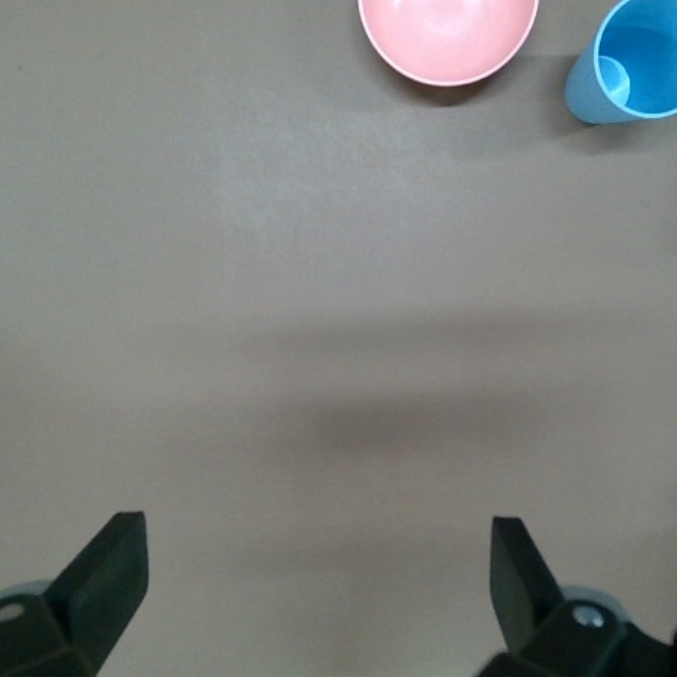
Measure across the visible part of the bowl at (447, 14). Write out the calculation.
Actual size ≈ 12.9 cm
Opposite edges: (361, 18), (533, 18)
Size in pixels = 533 − 361 = 172 px
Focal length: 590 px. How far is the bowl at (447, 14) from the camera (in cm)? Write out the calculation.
Distance from the camera = focal length × actual size / size in pixels = 590 × 12.9 / 172 = 44.2 cm
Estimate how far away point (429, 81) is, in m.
0.443
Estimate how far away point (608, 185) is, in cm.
50.3
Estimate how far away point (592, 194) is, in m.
0.504
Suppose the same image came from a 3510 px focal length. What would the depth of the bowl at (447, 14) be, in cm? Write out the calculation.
Distance from the camera = focal length × actual size / size in pixels = 3510 × 12.9 / 172 = 263.2 cm
